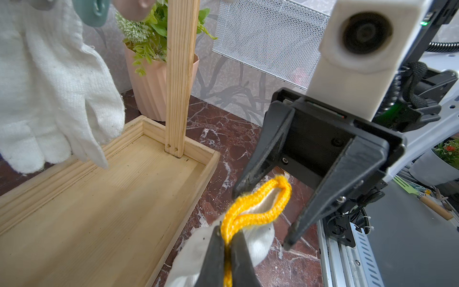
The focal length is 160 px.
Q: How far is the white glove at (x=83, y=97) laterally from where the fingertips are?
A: left 153 mm
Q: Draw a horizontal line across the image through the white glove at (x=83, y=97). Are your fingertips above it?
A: no
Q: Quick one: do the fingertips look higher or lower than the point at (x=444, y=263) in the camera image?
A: higher
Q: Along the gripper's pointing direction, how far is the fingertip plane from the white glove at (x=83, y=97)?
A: 109 mm
